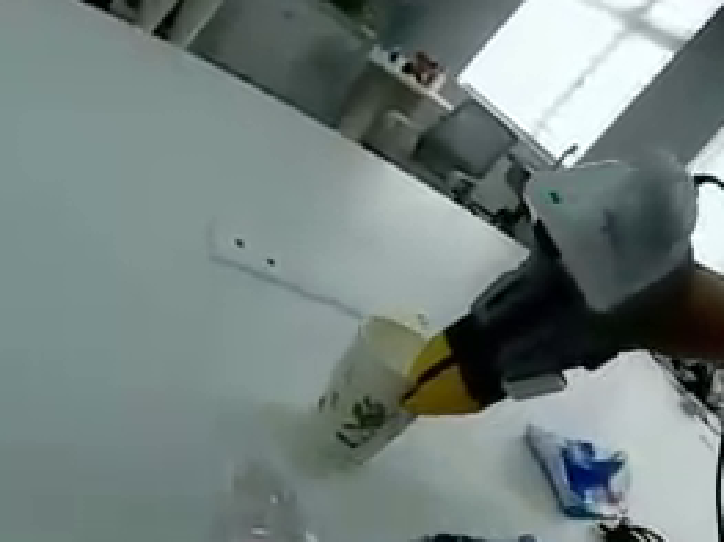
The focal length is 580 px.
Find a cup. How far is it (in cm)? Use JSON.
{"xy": [359, 419], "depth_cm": 35.9}
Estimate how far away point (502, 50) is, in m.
4.236
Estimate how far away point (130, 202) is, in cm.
41.8
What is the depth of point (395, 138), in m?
3.138
